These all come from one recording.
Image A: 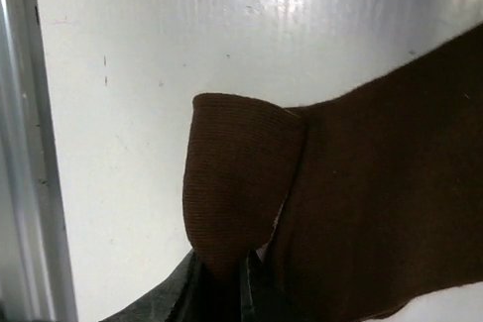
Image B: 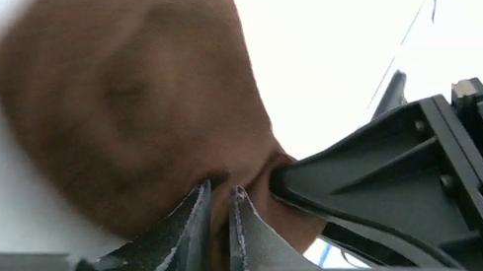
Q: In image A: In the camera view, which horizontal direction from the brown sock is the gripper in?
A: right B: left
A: B
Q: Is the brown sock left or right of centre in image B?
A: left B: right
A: A
